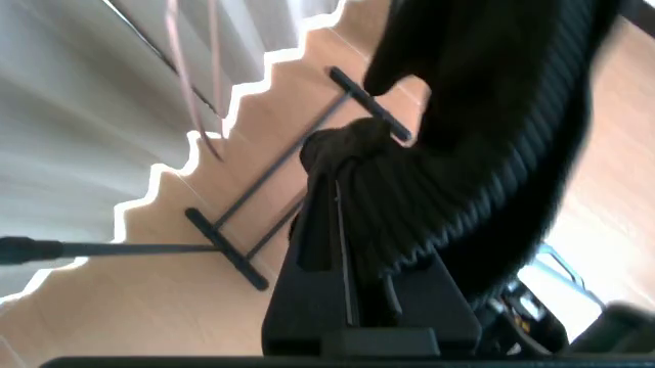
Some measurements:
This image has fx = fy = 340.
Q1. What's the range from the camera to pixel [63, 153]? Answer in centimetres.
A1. 80.5

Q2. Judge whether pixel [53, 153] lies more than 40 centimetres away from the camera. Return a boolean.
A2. true

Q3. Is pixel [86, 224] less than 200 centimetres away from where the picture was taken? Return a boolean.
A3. true

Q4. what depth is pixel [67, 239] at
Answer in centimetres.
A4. 107.1

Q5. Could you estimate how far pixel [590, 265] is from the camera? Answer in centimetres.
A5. 111.4

